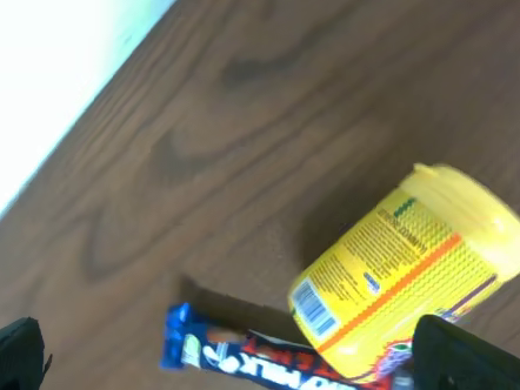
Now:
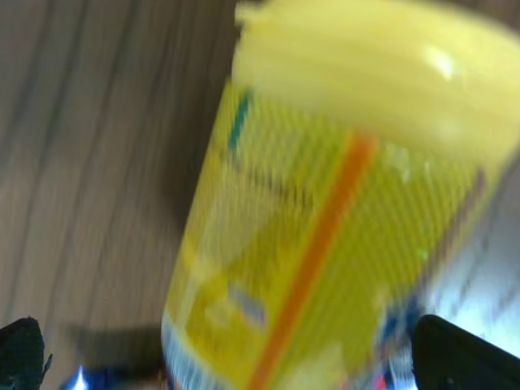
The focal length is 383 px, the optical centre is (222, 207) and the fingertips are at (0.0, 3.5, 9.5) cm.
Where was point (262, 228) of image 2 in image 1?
[397, 251]
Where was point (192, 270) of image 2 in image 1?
[342, 260]
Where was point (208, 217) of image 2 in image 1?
[366, 242]
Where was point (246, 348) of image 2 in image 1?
[358, 306]
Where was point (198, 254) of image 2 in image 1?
[351, 256]
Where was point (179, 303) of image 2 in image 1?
[322, 275]
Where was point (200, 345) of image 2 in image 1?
[330, 297]
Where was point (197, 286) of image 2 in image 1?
[341, 268]
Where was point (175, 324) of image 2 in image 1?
[315, 285]
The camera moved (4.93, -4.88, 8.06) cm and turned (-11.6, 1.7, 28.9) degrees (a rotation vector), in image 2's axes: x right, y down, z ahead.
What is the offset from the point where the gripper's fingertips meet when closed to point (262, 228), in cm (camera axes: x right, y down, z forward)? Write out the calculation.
Match in image 1: (397, 251)
Lens distortion: small
Corrected for the turn = (397, 251) rotated by (11.6, -1.7, -28.9) degrees = (367, 88)
Disparity in y = 88 - 228 = -140 px
Pixels from centre = 88 - 207 = -119 px
Depth = (focal length * move down - pixels from centre * move ahead) / disparity = (383 * (-4.88) - (-119) * 8.06) / (-140) = (-1869.04 - (-959.14)) / (-140) = -909.9 / (-140) = 6.5 cm
Right of the camera = (x - centre x) * depth / focal length = (262 - 222) * 6.5 / 383 = 0.7 cm
Down from the camera = (y - centre y) * depth / focal length = (228 - 207) * 6.5 / 383 = 0.4 cm
From the fingertips = (right, down, depth) - fingertips = (0.7, 0.4, 6.5) - (0.0, 3.5, 9.5) = (0.7, -3.1, -3.0) cm
Between the fingers? no
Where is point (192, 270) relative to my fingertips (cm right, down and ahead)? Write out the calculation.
Match in image 1: (342, 260)
Lens distortion: small
Corrected for the turn = (342, 260) rotated by (11.6, -1.7, -28.9) degrees = (322, 123)
Disparity in y = 123 - 270 = -147 px
Pixels from centre = 123 - 207 = -84 px
Depth = (focal length * move down - pixels from centre * move ahead) / disparity = (383 * (-4.88) - (-84) * 8.06) / (-147) = (-1869.04 - (-677.04)) / (-147) = -1192 / (-147) = 8.1 cm
Right of the camera = (x - centre x) * depth / focal length = (192 - 222) * 8.1 / 383 = -0.6 cm
Down from the camera = (y - centre y) * depth / focal length = (270 - 207) * 8.1 / 383 = 1.3 cm
From the fingertips = (right, down, depth) - fingertips = (-0.6, 1.3, 8.1) - (0.0, 3.5, 9.5) = (-0.6, -2.2, -1.4) cm
Between the fingers? no
